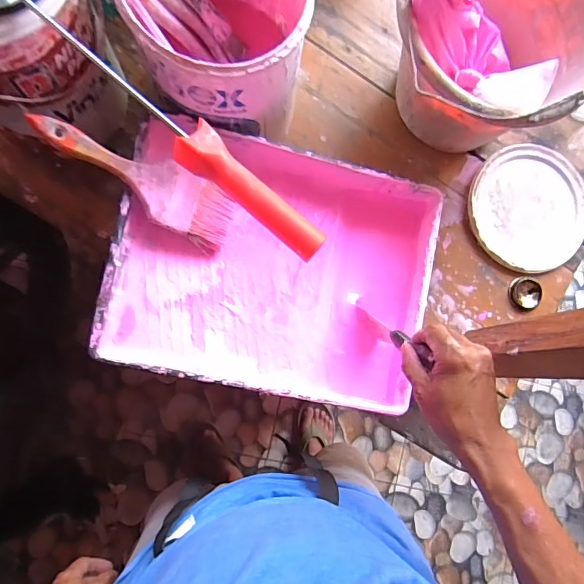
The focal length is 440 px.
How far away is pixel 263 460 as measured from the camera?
125.6 cm

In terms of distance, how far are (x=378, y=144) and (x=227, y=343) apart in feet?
1.166

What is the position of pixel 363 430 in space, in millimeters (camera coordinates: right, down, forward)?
(229, 442, 1306)

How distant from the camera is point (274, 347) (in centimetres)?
53.0

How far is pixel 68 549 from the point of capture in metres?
1.168

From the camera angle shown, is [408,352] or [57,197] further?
[57,197]

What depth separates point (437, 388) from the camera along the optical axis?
35.2cm

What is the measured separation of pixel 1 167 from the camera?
0.598 metres

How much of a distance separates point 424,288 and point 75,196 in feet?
1.487

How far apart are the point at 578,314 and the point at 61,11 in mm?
500

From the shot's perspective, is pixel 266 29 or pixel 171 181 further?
pixel 266 29

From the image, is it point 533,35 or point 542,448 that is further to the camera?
point 542,448

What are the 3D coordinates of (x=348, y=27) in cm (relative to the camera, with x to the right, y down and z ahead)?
(8.5, -36.5, 67.5)

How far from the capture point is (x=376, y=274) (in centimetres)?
58.0

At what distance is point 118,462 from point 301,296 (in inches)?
38.72

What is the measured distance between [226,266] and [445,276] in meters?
0.307

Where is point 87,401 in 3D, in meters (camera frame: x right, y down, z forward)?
(-0.574, 0.322, 1.252)

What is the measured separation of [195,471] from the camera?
1.238m

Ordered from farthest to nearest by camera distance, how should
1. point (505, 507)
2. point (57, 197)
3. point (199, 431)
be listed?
point (199, 431)
point (57, 197)
point (505, 507)

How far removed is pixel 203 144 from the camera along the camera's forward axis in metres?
0.375

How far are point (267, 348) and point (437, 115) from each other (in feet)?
1.188

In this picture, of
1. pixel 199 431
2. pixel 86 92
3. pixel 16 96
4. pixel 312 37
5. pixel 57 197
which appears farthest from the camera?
pixel 199 431

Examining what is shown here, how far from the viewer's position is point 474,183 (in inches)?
25.14
